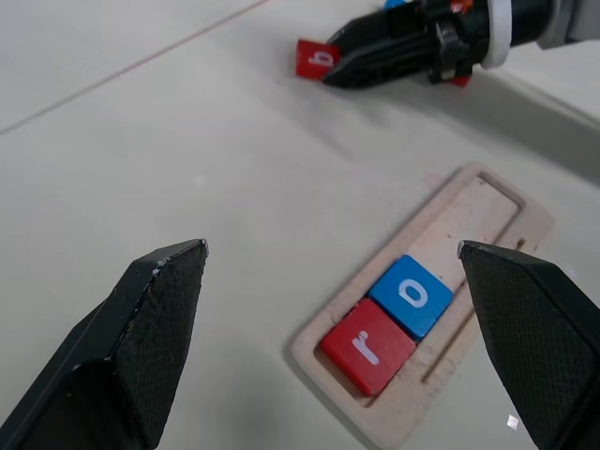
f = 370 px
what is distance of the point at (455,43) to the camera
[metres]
0.216
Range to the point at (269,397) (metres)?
0.145
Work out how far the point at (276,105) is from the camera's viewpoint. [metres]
0.224
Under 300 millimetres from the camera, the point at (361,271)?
yes
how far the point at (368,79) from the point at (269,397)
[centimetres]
20.1
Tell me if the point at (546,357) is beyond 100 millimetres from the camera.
no
